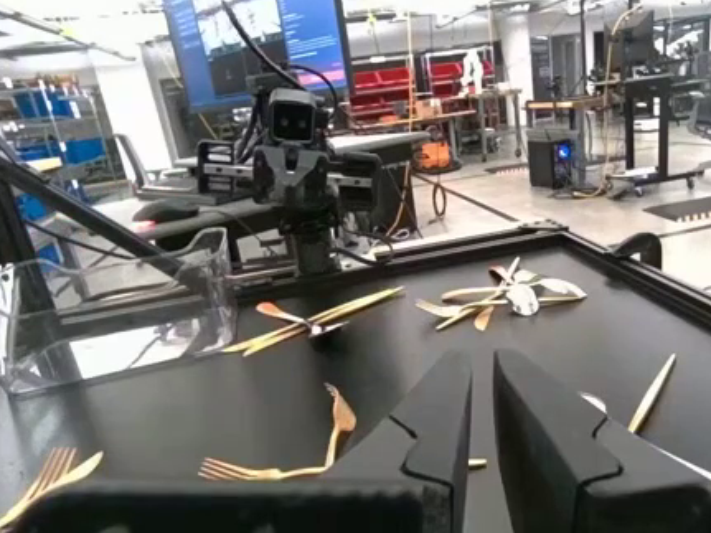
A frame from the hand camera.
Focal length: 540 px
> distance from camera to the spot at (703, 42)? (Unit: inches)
Around 170.3 inches.
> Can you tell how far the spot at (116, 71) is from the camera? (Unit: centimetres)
It's roughly 448.6 centimetres from the lens.
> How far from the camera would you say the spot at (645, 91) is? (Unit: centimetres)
I'd estimate 416.2 centimetres.
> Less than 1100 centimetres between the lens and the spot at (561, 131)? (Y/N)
Y
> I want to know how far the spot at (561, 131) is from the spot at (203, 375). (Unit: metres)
I get 4.692 metres.
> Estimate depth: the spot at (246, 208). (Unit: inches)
Its depth is about 43.7 inches.
